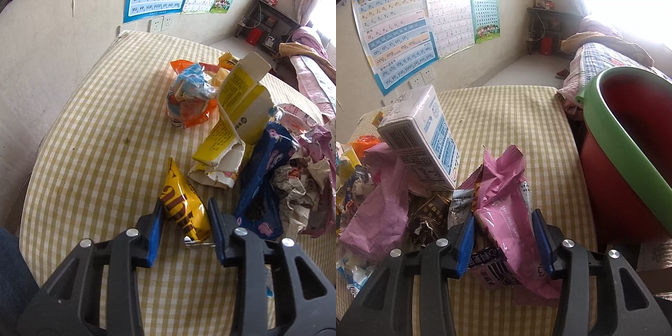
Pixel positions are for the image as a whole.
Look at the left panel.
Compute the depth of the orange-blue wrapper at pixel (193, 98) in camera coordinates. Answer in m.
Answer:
Depth: 0.119 m.
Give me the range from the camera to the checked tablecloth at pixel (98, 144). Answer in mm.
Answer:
134 mm or so.
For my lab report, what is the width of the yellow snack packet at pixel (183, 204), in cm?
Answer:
Probably around 2.5 cm.
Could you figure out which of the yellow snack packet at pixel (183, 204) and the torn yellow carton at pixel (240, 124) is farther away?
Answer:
The more distant is the torn yellow carton.
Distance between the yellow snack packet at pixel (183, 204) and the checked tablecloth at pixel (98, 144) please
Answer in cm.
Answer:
The distance is about 9.9 cm.
